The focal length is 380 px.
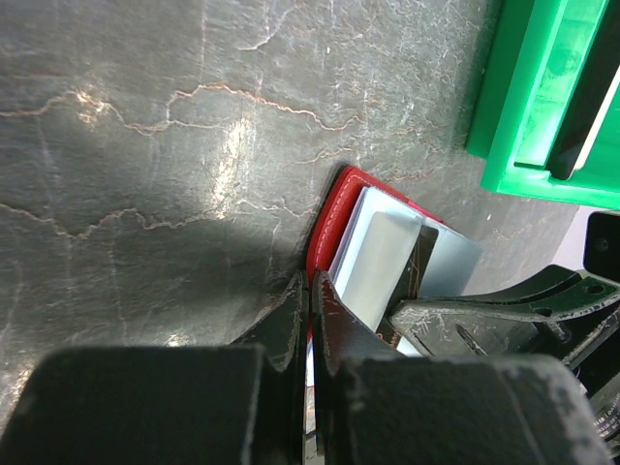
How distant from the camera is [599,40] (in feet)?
0.512

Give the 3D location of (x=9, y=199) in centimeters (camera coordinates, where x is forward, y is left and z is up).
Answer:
(7.4, 6.0, 0.7)

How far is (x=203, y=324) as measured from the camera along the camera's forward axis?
0.410 ft

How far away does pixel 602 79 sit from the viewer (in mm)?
159

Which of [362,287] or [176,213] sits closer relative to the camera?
[176,213]

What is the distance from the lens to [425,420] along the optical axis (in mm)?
30

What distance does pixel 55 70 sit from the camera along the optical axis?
0.071m

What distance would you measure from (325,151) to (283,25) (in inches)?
1.72

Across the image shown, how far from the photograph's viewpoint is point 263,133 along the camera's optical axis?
11.2cm

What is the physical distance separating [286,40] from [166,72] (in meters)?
0.036

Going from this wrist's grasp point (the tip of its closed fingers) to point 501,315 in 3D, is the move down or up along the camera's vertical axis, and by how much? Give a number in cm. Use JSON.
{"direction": "down", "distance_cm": 2.3}

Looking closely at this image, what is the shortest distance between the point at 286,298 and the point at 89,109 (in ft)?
0.229

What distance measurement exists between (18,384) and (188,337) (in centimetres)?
4.4

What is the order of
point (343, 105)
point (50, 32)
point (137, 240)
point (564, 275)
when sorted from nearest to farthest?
point (50, 32), point (137, 240), point (343, 105), point (564, 275)

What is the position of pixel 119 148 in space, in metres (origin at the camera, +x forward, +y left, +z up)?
(0.085, 0.044, 0.019)

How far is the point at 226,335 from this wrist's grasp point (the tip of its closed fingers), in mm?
37

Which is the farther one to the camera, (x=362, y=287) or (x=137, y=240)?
(x=362, y=287)

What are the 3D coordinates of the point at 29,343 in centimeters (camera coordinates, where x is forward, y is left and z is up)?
(8.7, 6.7, -2.6)

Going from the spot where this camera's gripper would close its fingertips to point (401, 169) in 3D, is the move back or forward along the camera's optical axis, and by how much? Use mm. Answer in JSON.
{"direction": "forward", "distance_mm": 26}

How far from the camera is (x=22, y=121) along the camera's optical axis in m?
0.071

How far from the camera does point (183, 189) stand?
0.100m

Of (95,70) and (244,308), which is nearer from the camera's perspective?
(95,70)

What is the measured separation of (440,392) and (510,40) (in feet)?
0.643

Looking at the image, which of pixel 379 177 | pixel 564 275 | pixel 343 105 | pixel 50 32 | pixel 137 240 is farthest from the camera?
pixel 564 275

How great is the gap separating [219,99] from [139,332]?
69 millimetres

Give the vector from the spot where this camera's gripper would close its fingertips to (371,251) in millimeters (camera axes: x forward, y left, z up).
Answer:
(20, -27, 12)

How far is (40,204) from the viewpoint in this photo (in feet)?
0.256
